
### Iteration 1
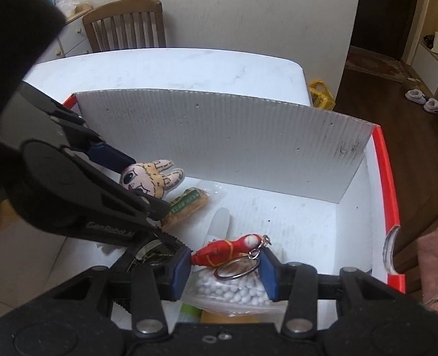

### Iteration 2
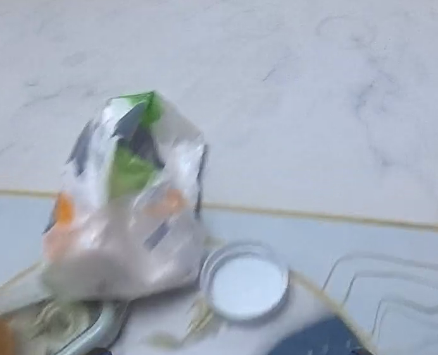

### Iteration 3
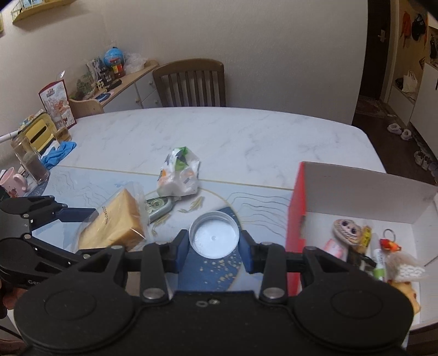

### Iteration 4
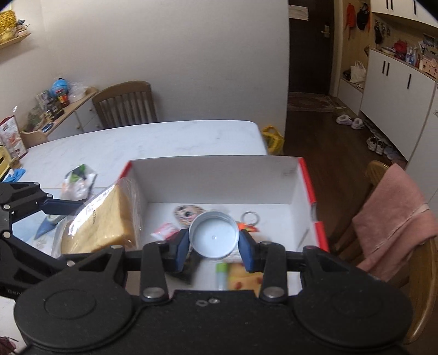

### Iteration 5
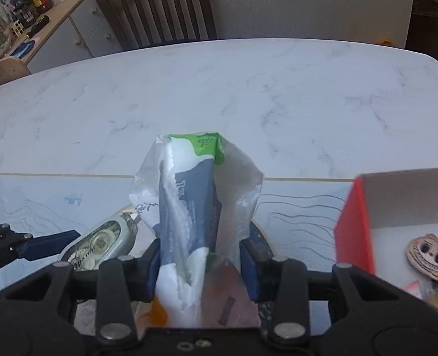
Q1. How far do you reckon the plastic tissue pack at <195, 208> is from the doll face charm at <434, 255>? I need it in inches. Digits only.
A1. 10.0

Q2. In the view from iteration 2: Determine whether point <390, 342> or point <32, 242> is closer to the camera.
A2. point <390, 342>

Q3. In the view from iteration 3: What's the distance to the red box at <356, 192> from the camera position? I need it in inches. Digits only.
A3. 10.0

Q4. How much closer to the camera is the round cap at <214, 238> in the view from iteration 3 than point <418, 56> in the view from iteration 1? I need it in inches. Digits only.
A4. 64.0

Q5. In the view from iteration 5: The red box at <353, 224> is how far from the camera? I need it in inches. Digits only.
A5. 8.6

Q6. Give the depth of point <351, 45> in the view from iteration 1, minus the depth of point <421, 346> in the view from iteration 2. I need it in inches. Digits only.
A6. 77.0

